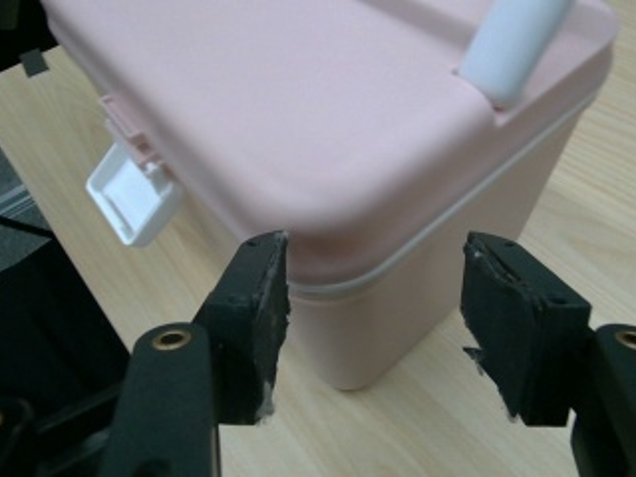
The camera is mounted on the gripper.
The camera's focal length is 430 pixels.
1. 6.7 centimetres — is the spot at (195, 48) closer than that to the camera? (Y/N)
N.
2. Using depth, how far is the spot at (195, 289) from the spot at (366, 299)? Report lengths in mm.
163
